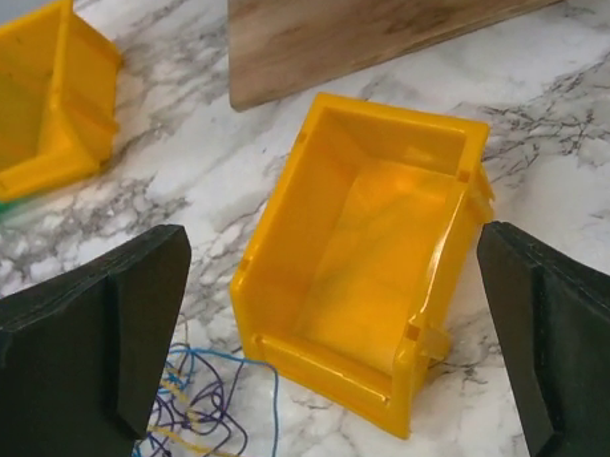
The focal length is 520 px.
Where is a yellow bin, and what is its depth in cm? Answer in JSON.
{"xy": [370, 246], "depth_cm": 37.7}
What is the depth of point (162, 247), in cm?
13.0
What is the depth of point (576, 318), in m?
0.089
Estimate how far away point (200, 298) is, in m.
0.414
